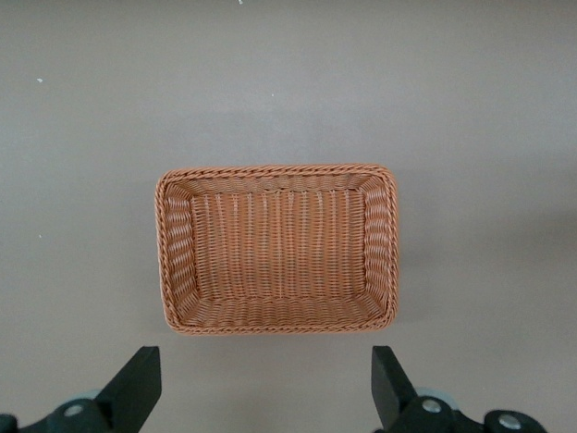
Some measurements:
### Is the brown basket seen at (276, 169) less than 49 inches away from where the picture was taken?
yes

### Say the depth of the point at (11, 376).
The distance from the camera to the point at (11, 376) is 23.7 inches.

